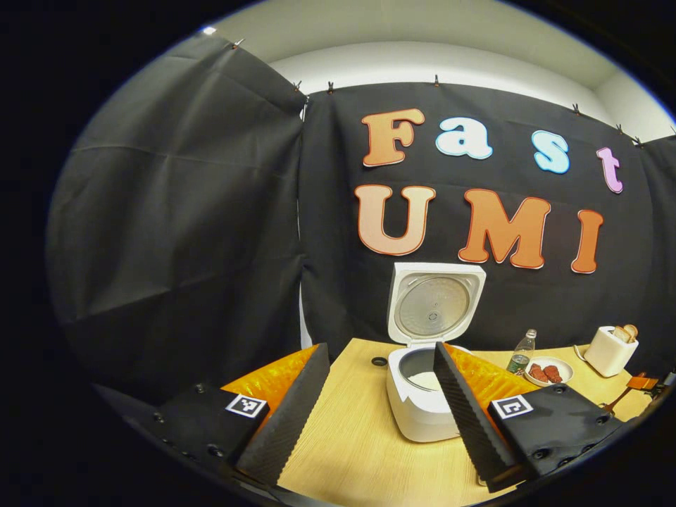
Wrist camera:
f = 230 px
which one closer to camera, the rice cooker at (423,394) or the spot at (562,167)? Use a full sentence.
Of the spot at (562,167) and the rice cooker at (423,394), the one nearer the lens is the rice cooker at (423,394).
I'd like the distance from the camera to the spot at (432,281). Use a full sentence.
Looking through the camera, the spot at (432,281) is about 47.1 cm away.
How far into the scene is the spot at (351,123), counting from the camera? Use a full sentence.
The range from the camera to the spot at (351,123) is 90.2 cm.
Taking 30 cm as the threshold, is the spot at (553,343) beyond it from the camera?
Yep.
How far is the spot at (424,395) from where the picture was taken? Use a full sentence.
Along the camera's viewing axis, the spot at (424,395) is 28.8 cm out.
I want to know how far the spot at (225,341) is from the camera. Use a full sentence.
The spot at (225,341) sits 66.3 cm from the camera.
